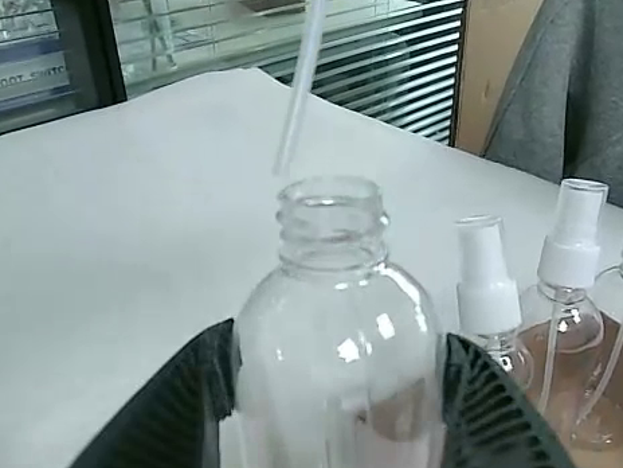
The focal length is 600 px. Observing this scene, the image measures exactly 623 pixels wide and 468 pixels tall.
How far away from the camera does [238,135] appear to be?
2.247 ft

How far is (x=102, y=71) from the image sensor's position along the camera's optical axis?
2.462 ft

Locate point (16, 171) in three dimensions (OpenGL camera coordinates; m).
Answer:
(-0.289, 0.061, -0.616)

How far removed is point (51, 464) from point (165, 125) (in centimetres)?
43.8

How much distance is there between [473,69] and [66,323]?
3.742 ft

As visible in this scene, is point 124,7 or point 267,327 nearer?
point 267,327

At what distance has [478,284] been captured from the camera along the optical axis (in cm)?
23.1

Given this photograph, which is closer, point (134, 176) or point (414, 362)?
point (414, 362)

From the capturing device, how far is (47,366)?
40.3cm

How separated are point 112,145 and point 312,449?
0.598 metres

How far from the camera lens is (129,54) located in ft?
2.731

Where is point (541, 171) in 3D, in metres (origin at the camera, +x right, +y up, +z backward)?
(0.252, 0.069, -0.653)

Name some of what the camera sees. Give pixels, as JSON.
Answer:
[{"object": "clear bottle", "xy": [330, 344]}]

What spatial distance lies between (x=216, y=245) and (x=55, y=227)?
142 mm

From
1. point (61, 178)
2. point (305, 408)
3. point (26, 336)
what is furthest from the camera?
point (61, 178)

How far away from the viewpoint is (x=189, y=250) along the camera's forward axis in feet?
1.671

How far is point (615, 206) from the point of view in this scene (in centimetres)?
59.6

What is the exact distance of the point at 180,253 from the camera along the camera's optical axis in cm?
50.6
